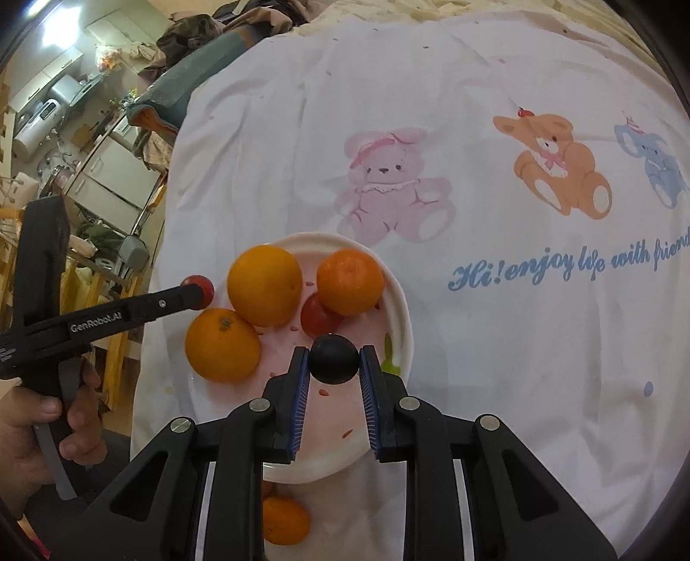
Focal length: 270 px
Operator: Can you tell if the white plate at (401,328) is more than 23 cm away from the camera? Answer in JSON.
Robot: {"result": false}
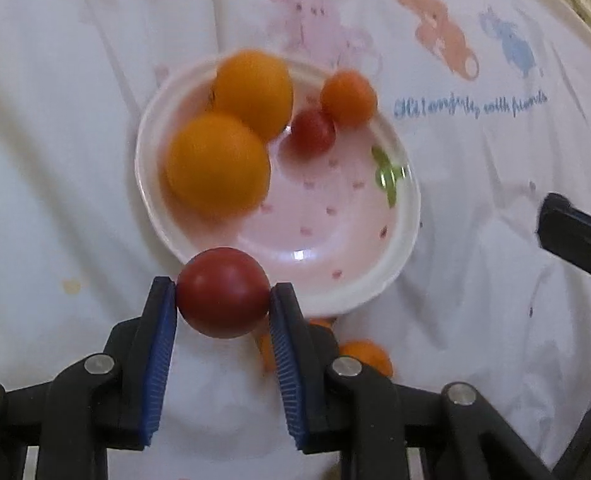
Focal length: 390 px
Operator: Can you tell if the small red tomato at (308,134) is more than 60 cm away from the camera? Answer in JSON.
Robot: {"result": false}
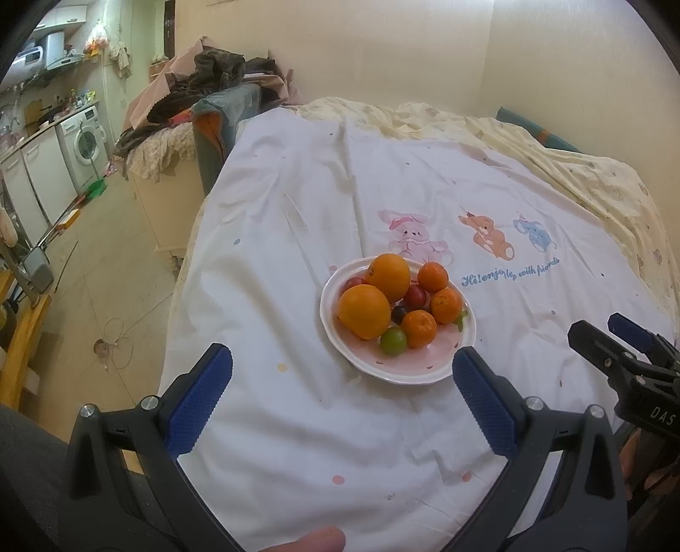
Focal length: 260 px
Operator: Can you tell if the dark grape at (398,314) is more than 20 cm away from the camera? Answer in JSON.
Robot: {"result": true}
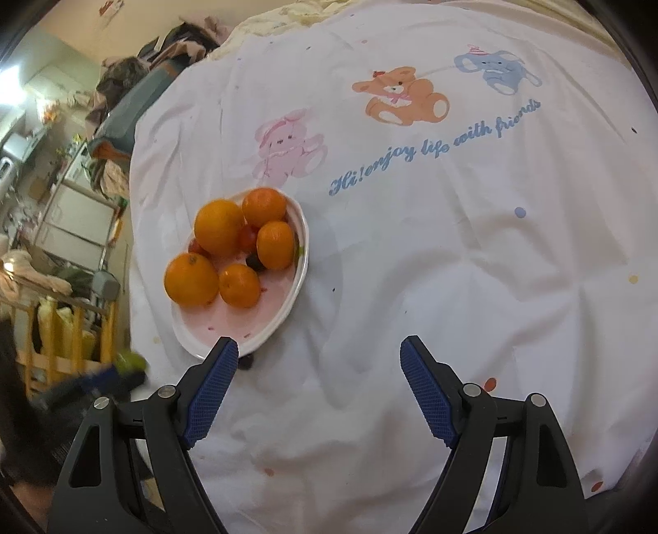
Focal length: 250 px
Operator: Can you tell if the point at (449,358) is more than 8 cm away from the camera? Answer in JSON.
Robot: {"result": true}
